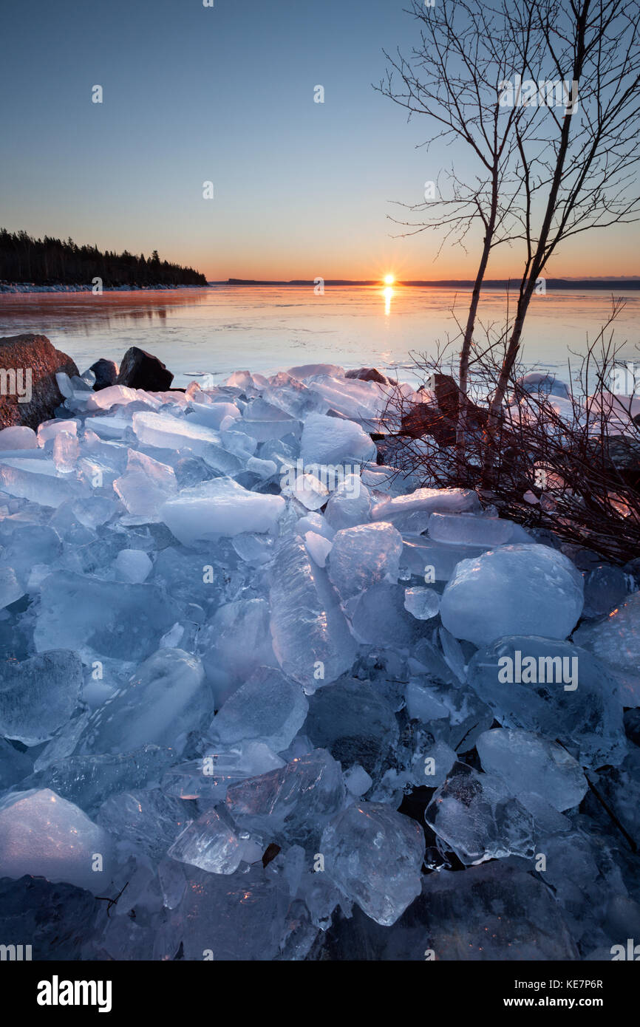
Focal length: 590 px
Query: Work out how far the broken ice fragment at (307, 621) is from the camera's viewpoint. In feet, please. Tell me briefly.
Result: About 4.3 ft.
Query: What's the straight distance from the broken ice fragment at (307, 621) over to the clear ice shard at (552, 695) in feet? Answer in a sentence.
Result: That's roughly 1.7 ft.
